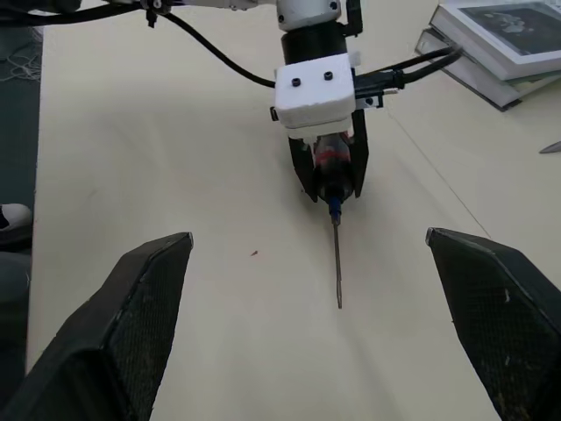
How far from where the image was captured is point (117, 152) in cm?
32.9

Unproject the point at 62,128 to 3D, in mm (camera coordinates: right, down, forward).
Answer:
(-212, -82, 341)

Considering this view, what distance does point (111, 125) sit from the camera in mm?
350

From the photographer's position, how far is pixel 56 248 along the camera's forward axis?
0.265 meters

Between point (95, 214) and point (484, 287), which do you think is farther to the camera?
point (95, 214)

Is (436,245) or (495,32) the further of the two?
(495,32)

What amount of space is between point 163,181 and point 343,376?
217mm

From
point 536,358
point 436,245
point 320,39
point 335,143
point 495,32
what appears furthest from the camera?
point 495,32

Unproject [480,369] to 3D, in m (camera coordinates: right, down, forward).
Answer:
(0.045, 0.035, 0.076)

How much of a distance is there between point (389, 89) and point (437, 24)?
1.148 feet

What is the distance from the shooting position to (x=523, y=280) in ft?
0.216

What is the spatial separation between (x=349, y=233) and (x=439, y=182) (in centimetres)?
13.3

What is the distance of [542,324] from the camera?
0.060m

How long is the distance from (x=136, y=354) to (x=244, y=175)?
27.0 centimetres

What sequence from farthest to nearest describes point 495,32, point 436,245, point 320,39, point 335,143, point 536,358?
point 495,32, point 335,143, point 320,39, point 436,245, point 536,358

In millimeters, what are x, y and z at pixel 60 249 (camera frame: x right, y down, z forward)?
(-167, 29, 265)

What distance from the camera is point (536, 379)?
0.198ft

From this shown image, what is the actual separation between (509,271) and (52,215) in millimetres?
314

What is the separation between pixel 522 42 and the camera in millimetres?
460

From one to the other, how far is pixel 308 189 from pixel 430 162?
0.171m

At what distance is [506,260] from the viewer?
0.233 ft

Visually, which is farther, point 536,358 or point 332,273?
point 332,273

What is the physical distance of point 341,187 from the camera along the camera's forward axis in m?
0.284
